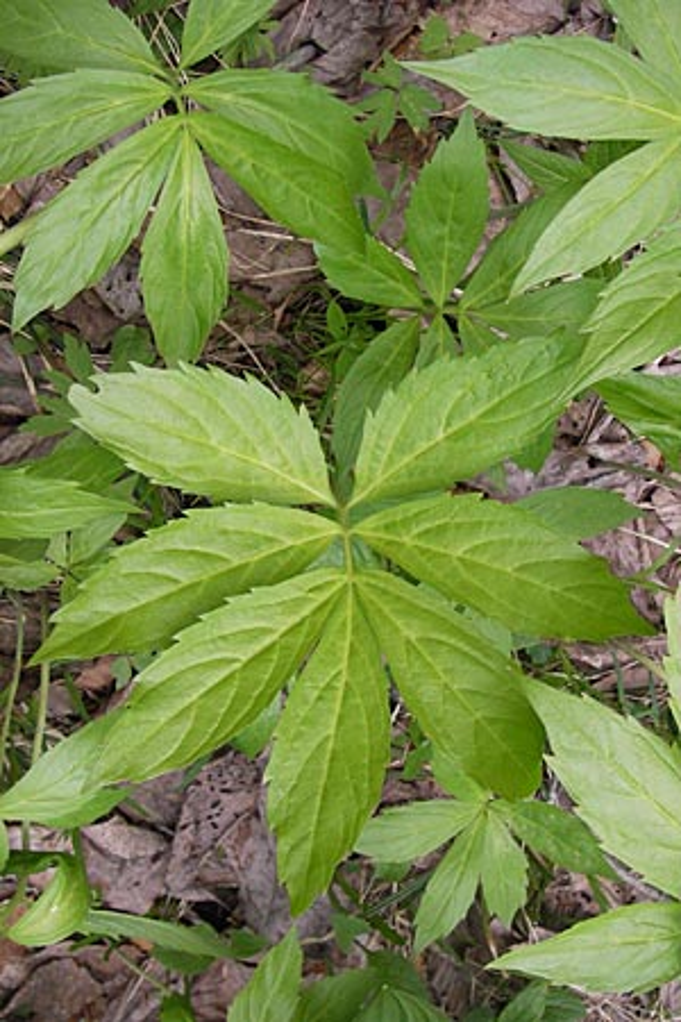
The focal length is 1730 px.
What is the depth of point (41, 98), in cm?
47.9
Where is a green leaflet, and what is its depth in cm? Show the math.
Location: (330, 755)
Edge pixels: (298, 911), (350, 587)
Apparent span = sqrt((350 - 298)^2 + (911 - 587)^2) = 328 px
Actual span ≈ 8.5 cm
Distance from the camera = focal length * actual span / apparent span = 1730 * 8.5 / 328 = 44.8 cm
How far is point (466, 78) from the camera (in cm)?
45.4
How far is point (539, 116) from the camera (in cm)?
45.8
